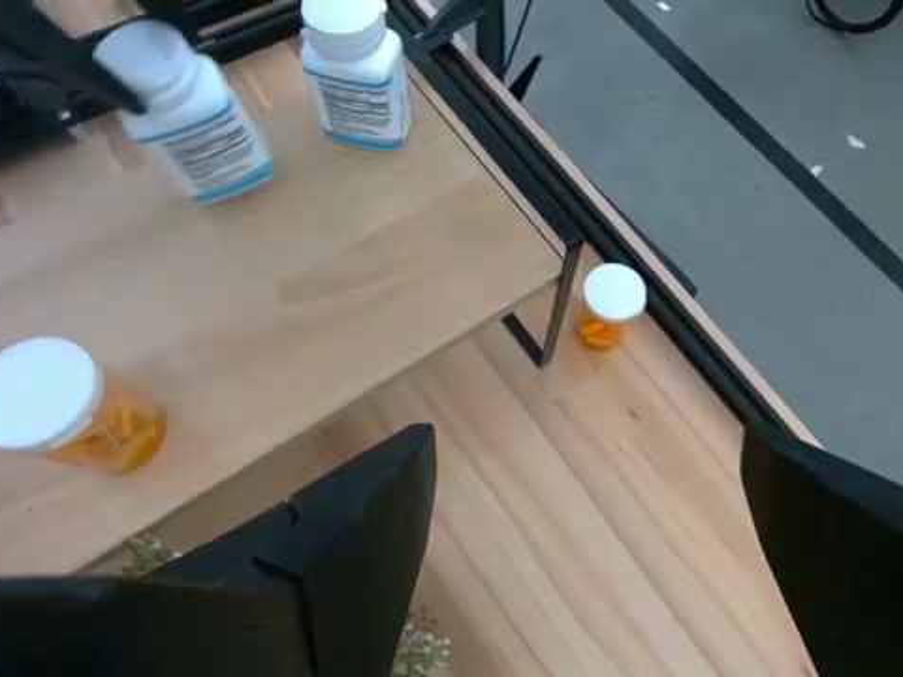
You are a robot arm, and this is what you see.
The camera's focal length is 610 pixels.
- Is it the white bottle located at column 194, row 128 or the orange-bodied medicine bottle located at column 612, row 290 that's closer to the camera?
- the white bottle
